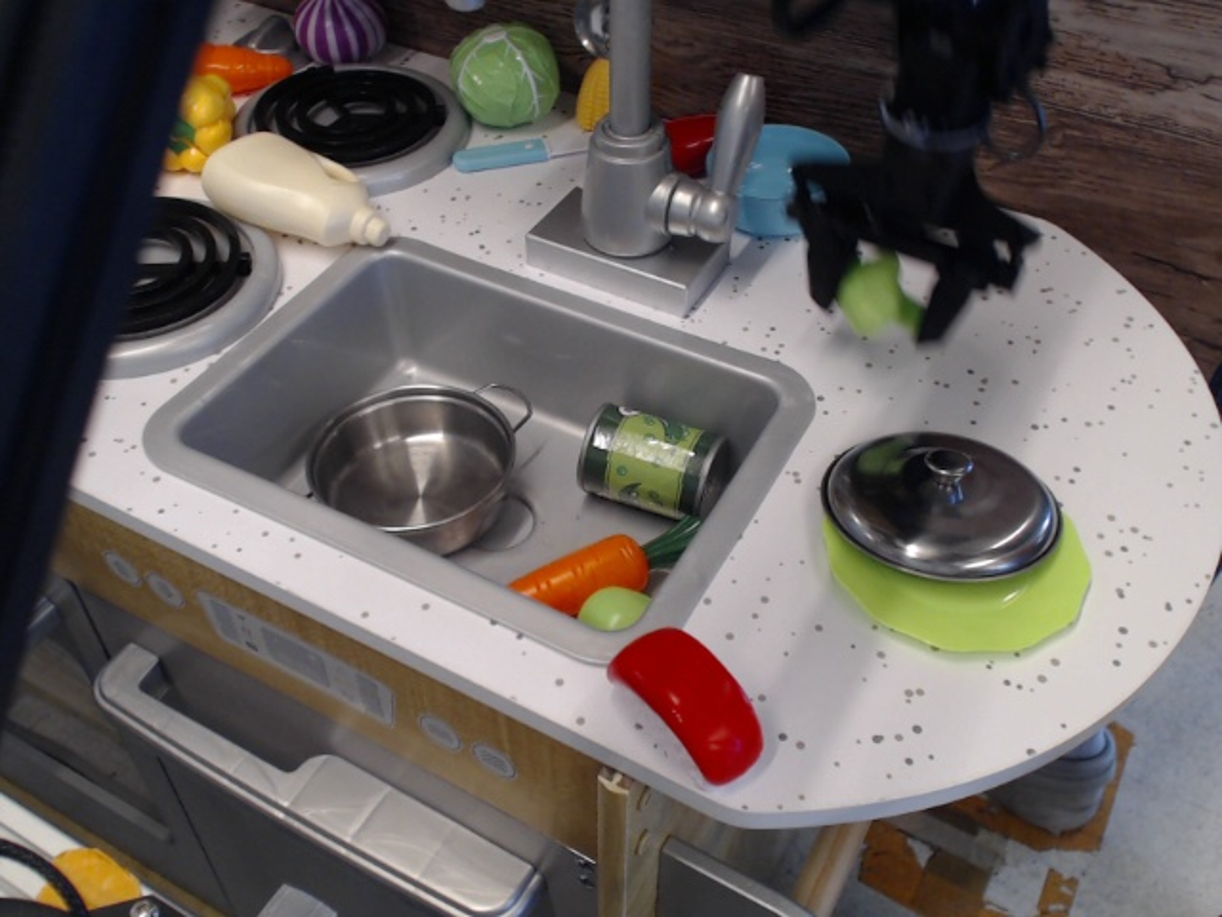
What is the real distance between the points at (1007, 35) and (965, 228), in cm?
8.9
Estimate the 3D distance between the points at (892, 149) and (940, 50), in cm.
4.6
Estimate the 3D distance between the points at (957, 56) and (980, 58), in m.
0.008
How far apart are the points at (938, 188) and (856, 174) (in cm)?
4.0
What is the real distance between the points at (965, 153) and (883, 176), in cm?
3.2
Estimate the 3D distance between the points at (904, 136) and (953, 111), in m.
0.019
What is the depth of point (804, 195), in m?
0.486
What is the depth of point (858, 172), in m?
0.468
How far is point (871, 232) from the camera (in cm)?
47.9
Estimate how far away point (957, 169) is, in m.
0.440
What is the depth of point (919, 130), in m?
0.415
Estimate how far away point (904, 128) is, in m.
0.416
